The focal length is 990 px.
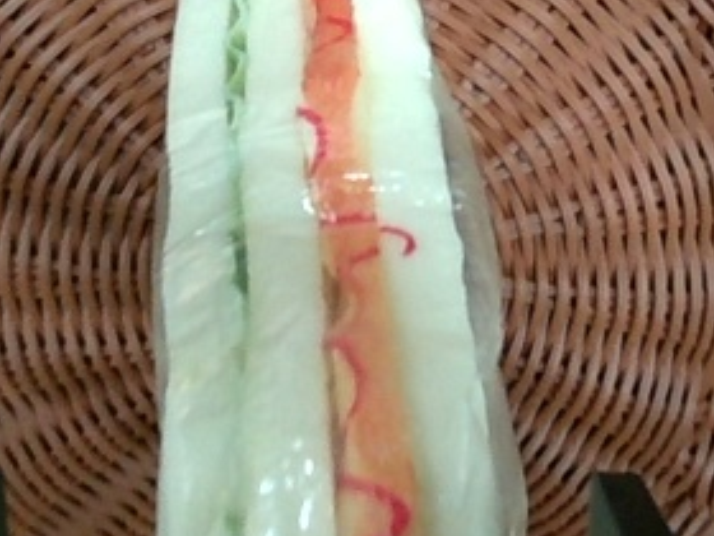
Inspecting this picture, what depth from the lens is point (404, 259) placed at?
14.2 cm

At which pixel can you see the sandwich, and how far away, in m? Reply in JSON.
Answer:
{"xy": [322, 312], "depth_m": 0.141}

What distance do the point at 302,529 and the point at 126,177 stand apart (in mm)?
129

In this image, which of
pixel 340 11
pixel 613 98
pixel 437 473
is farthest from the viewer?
pixel 613 98

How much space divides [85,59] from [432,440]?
0.463 feet

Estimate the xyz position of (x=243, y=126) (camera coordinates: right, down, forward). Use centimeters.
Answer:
(-1.8, -2.3, 15.8)

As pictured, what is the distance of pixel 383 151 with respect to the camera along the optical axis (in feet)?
0.487

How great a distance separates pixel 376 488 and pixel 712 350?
0.140 meters

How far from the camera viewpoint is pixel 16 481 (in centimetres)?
25.6

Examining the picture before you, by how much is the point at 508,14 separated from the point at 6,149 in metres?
0.123

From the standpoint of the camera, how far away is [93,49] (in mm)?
230

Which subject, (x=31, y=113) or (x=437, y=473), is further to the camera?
(x=31, y=113)

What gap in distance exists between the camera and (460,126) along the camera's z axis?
16.2 centimetres

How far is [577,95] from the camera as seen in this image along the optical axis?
0.230 meters

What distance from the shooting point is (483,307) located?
0.480 ft

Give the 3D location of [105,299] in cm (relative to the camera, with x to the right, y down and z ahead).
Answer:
(-6.1, 0.7, 24.5)

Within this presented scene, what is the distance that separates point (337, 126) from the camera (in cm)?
15.2

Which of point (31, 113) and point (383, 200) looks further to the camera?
point (31, 113)
